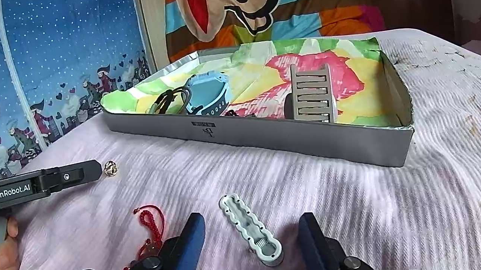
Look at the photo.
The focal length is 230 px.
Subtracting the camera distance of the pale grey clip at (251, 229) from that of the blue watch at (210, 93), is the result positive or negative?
positive
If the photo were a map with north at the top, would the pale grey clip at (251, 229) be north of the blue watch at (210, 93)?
no
